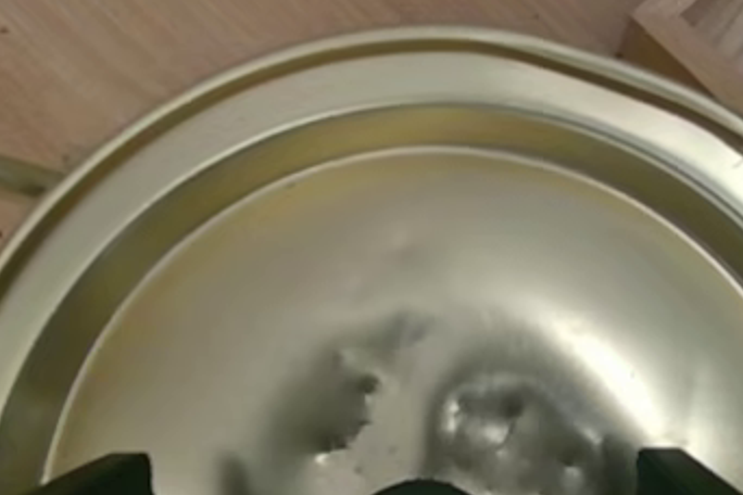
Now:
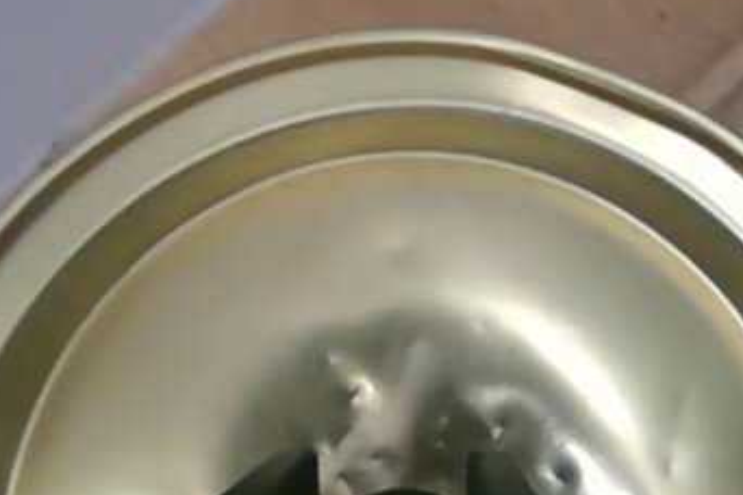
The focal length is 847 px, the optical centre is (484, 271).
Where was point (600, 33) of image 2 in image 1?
out of view
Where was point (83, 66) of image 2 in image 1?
out of view
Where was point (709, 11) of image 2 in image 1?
out of view
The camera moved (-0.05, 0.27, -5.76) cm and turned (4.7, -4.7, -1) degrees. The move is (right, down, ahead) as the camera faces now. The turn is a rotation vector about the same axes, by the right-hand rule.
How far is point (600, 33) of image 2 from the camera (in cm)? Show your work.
Same point in image 1: out of view, so can't triangulate
Depth by eye ≈ 28.5 cm
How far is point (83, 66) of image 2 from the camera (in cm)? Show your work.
Same point in image 1: out of view, so can't triangulate
Depth by eye ≈ 30.9 cm
